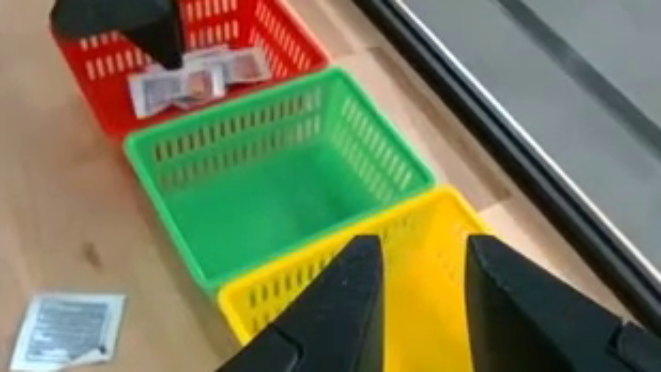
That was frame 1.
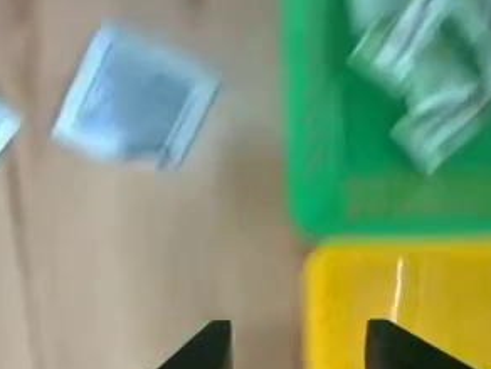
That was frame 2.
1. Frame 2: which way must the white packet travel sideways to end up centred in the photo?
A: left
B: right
B
